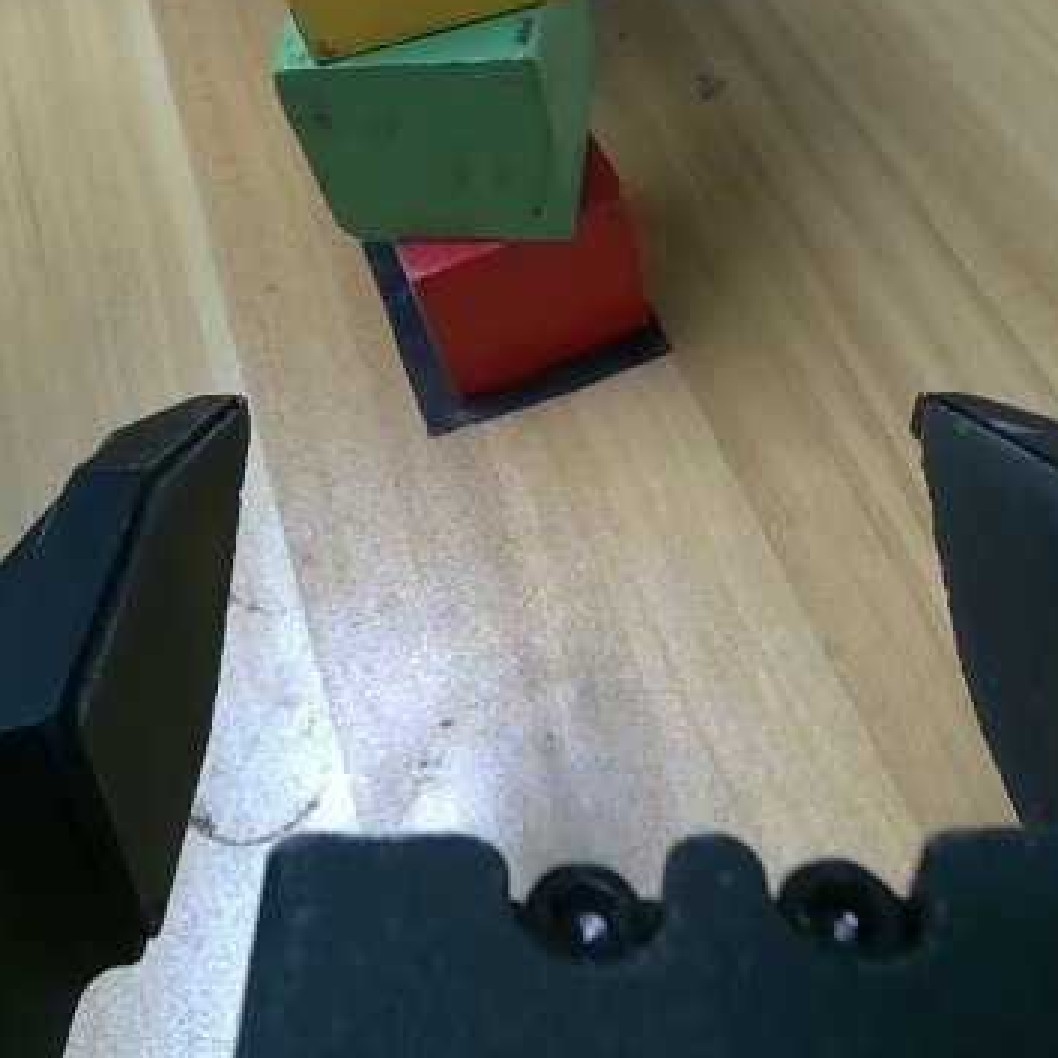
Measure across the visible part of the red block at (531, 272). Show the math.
Actual size: about 4.0 cm
Endpoints: (426, 321), (632, 227)
Apparent size = sqrt((632 - 426)^2 + (321 - 227)^2) = 226 px
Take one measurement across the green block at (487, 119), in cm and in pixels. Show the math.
Actual size: about 4.7 cm
Endpoints: (302, 145), (589, 106)
Apparent size = sqrt((589 - 302)^2 + (145 - 106)^2) = 290 px
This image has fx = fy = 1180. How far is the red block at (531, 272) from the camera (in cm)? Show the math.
Depth = focal length * actual size / apparent size = 1180 * 4.0 / 226 = 20.9 cm
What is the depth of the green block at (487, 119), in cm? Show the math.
Depth = focal length * actual size / apparent size = 1180 * 4.7 / 290 = 19.1 cm
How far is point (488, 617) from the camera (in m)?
0.20
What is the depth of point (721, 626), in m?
0.19
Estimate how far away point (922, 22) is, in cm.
25.5
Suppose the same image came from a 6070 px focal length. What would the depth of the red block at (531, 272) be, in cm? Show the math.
Depth = focal length * actual size / apparent size = 6070 * 4.0 / 226 = 107.4 cm
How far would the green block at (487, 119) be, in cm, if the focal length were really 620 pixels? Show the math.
Depth = focal length * actual size / apparent size = 620 * 4.7 / 290 = 10.0 cm
